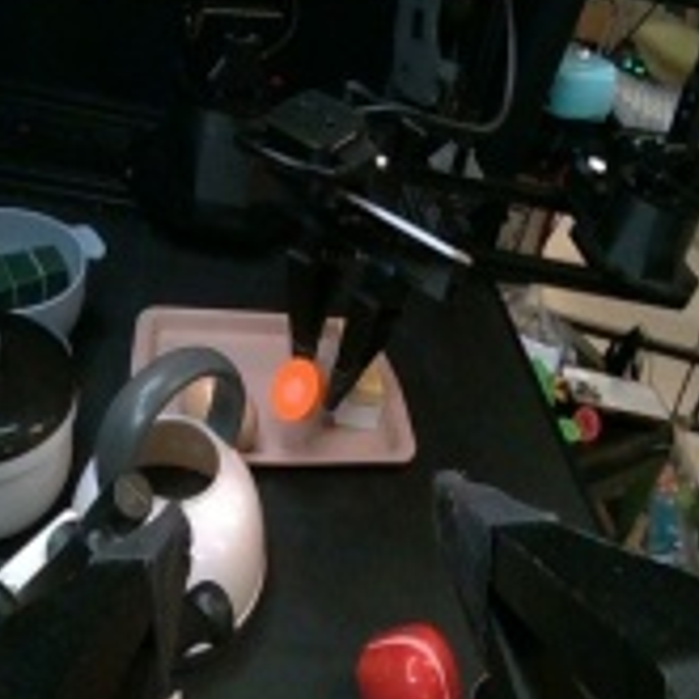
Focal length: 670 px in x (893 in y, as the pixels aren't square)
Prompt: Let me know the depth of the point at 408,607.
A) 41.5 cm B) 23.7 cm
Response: A

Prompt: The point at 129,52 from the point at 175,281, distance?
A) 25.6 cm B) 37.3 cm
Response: A

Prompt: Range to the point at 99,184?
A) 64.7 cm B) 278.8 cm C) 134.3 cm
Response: A

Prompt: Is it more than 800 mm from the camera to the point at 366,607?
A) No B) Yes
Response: A

